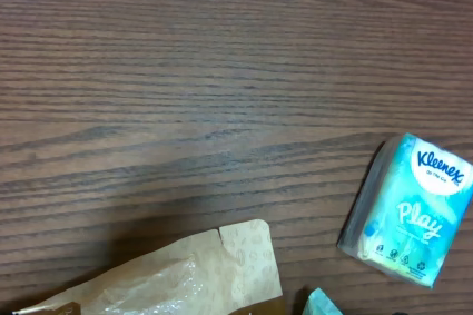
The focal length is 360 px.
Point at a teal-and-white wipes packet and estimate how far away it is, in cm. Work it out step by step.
Position in the image: (422, 181)
Endpoints: (383, 271), (437, 147)
Size in the image = √((437 − 383)² + (271 − 147)²) = 135 px
Real size ≈ 7.4 cm
Depth = focal length × real size / size in the image = 360 × 7.4 / 135 = 19.7 cm
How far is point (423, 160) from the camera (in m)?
0.195
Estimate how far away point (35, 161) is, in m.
0.209
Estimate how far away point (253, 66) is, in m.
0.218
